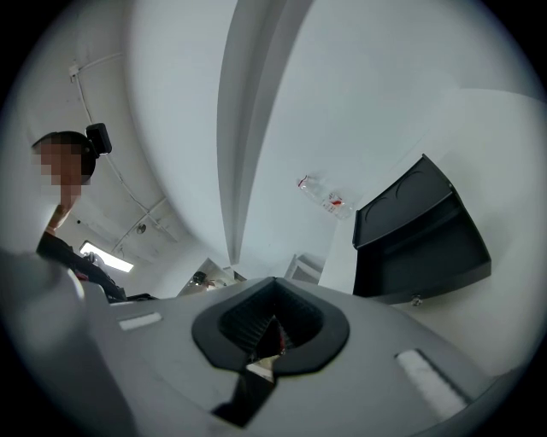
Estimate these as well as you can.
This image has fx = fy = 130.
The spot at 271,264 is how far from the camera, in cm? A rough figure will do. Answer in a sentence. The distance from the camera to the spot at 271,264 is 171 cm.
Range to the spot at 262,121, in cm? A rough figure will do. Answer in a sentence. The distance from the camera to the spot at 262,121 is 51 cm.
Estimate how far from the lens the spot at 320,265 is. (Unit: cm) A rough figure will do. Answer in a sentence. The camera sees the spot at 320,265 at a depth of 113 cm.
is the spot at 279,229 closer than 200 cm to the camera Yep
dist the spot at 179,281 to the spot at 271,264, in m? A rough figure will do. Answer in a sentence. Between the spot at 179,281 and the spot at 271,264, the distance is 2.32 m.
